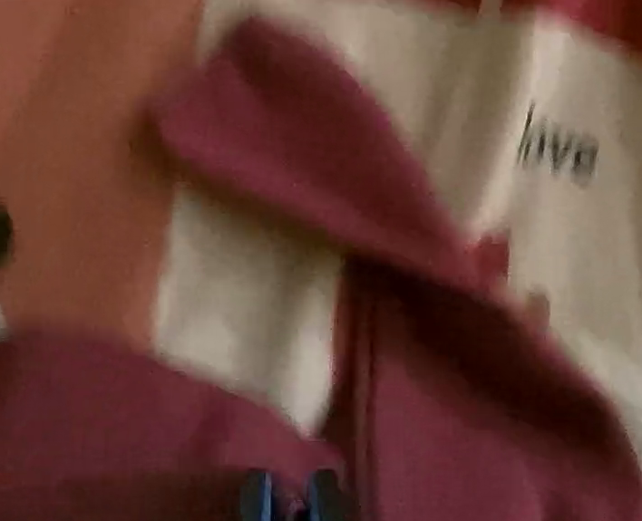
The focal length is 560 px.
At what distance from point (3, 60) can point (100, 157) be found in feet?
0.222

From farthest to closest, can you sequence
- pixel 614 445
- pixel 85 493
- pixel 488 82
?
pixel 488 82
pixel 614 445
pixel 85 493

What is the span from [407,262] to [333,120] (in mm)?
64

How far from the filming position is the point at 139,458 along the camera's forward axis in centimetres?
18.5

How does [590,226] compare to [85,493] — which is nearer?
[85,493]

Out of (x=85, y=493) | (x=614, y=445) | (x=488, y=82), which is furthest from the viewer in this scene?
(x=488, y=82)

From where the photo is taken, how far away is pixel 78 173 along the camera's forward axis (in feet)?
0.714

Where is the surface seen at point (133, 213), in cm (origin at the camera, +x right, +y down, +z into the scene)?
(-7.6, -2.1, 21.9)

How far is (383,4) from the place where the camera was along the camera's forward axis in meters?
0.216

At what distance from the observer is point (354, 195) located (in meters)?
0.221

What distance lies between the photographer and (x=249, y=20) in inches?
8.27

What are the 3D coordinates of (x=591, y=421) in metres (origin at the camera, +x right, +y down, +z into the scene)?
(0.115, 0.064, 0.208)

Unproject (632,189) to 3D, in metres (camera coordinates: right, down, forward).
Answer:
(0.158, -0.041, 0.251)

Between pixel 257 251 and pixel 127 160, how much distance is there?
66 mm

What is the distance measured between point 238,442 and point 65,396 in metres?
0.073

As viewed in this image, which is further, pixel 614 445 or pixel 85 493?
pixel 614 445

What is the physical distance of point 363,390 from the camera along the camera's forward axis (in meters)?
0.215

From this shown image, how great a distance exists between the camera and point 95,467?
0.591ft

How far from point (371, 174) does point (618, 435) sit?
15.1 cm

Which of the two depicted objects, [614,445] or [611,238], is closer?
[614,445]

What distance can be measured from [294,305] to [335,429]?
52mm

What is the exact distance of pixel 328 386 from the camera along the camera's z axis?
218 mm

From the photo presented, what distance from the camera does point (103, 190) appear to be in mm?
218
